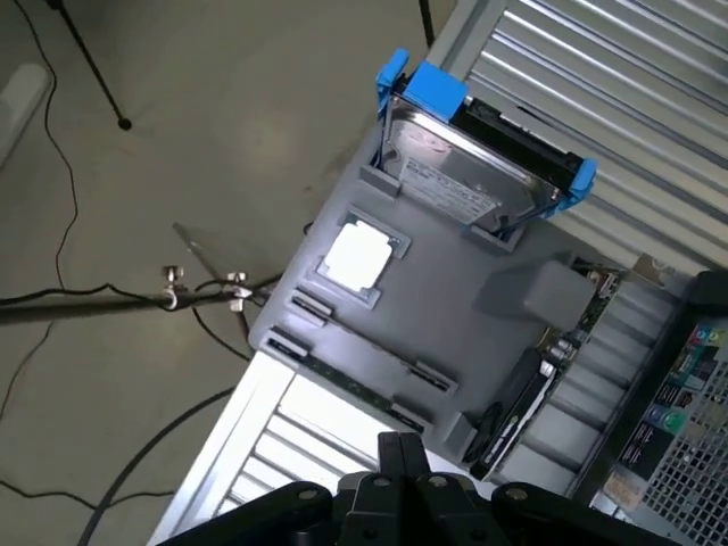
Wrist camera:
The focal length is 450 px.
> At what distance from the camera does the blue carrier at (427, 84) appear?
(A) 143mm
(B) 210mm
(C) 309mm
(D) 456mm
B
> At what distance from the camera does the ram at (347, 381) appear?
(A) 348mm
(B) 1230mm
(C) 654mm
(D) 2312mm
A
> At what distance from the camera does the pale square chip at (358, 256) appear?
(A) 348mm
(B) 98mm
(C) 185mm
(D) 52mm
A
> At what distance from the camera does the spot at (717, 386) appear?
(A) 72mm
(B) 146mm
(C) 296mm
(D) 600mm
C
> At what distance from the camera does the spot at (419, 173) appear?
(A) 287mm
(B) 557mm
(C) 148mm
A
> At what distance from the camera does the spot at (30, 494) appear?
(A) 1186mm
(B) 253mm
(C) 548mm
A
